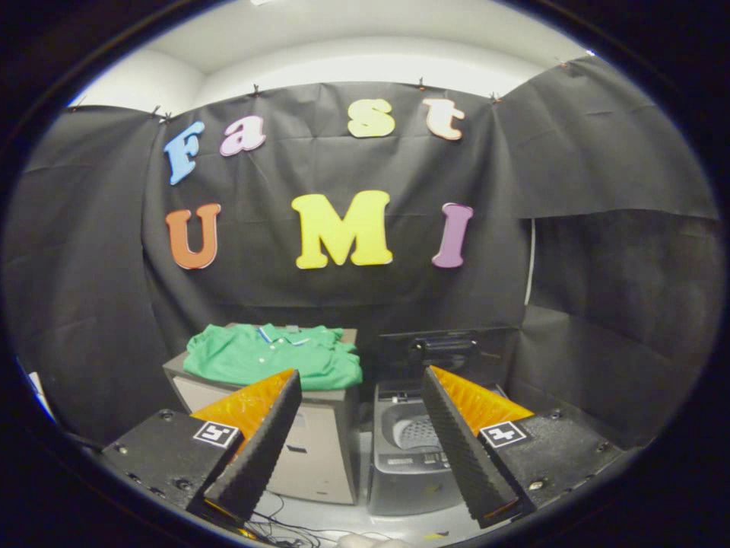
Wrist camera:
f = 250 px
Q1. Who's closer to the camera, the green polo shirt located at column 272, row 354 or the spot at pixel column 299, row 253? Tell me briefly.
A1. The green polo shirt located at column 272, row 354 is the nearer one.

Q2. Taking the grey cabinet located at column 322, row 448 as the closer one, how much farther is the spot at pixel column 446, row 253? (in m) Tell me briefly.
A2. About 0.544 m further away.

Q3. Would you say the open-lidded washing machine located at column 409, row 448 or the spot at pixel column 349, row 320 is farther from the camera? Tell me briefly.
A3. The farther one is the spot at pixel column 349, row 320.

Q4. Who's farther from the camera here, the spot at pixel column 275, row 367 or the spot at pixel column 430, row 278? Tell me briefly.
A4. the spot at pixel column 430, row 278

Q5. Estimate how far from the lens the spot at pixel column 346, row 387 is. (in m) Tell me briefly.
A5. That's 0.340 m.

